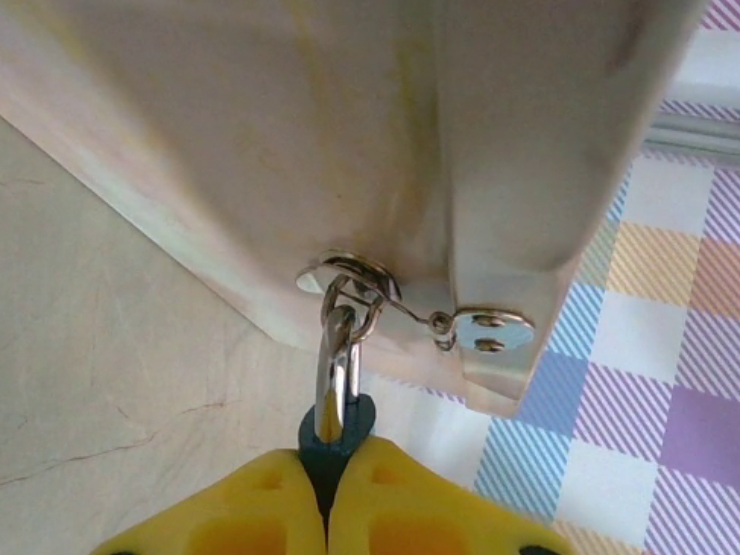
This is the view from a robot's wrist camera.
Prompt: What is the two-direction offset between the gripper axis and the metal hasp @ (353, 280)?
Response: right: 0.2 inches, up: 1.1 inches

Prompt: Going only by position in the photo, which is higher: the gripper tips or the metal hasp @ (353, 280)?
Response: the metal hasp @ (353, 280)

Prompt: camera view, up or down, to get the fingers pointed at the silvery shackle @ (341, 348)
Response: up

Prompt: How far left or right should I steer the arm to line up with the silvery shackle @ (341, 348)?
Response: right: 0.1 inches

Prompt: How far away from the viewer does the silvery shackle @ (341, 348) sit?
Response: approx. 3.5 inches

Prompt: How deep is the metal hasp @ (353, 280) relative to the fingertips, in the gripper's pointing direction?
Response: approx. 0.6 inches

